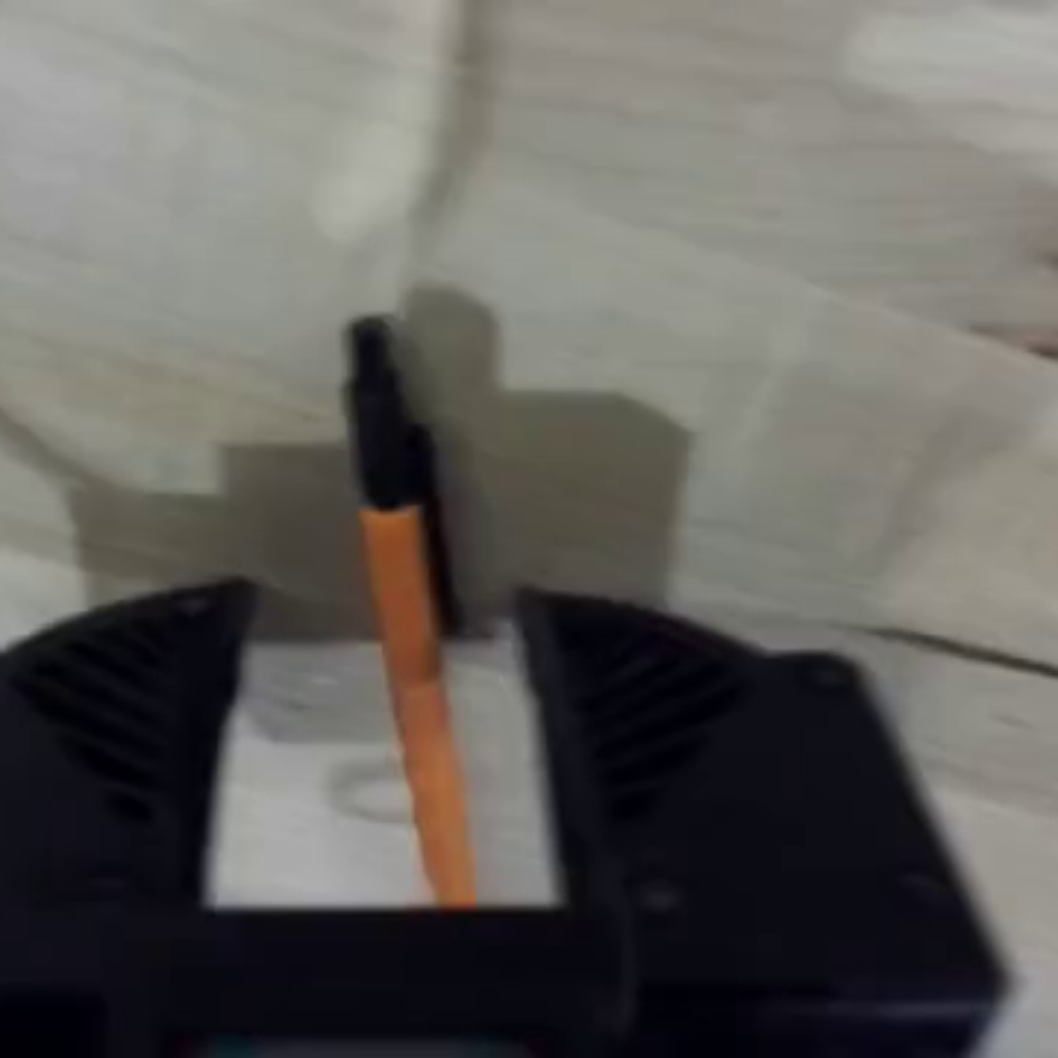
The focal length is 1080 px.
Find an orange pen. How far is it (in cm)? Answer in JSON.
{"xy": [395, 459], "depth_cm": 18.3}
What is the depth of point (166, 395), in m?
0.187
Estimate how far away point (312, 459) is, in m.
0.193
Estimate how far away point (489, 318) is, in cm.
17.9
